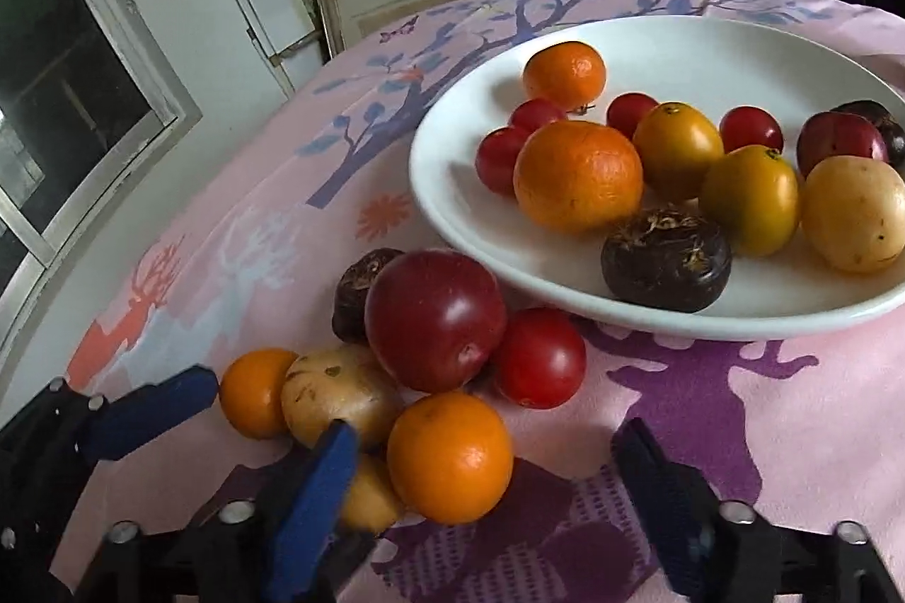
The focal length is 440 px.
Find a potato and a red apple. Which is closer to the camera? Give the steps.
Potato: pixel (339, 392), depth ≈ 12.6 cm
Red apple: pixel (433, 318), depth ≈ 10.6 cm
Depths: 10.6 < 12.6
Closer: red apple
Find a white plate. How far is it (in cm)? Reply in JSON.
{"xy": [712, 42], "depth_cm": 21.5}
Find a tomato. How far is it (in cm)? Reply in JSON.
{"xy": [540, 358], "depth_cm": 12.0}
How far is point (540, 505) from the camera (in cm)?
11.9
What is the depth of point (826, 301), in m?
0.11
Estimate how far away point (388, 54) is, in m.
0.41
